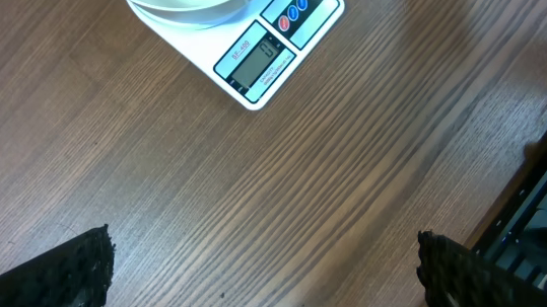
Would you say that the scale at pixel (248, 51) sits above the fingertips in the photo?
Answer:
yes
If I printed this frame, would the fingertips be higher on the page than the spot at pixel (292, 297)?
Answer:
yes
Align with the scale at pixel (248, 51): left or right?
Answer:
left
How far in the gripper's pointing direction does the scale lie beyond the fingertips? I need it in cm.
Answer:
approximately 25.7 cm
